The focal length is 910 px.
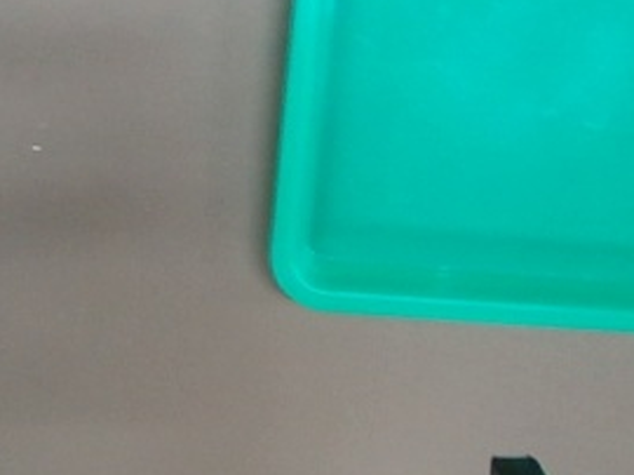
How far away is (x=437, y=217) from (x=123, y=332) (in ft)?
0.714

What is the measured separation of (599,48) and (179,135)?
0.871ft

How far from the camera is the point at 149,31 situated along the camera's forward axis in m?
0.535

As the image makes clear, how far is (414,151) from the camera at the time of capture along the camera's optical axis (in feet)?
1.880

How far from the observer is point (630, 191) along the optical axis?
0.593 metres

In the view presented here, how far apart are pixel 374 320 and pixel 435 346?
0.150ft

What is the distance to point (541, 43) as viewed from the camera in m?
0.555

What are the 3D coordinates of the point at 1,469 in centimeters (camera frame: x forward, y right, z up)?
(62.7, -21.5, -15.6)

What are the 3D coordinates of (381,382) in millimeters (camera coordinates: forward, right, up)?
(625, 43, -95)

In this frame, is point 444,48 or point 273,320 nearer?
point 444,48

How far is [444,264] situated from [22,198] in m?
0.273

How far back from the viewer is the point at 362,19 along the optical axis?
542 mm

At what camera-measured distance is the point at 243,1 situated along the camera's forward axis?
533mm

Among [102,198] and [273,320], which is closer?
[102,198]

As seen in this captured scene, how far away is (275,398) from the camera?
0.623 meters

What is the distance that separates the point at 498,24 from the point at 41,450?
0.411 metres

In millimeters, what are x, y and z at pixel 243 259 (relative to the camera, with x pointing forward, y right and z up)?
(588, -48, -13)

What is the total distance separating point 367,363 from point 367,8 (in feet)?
0.770

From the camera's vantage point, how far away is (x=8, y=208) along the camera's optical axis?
566 millimetres

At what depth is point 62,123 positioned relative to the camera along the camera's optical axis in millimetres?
550

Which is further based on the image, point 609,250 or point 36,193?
point 609,250
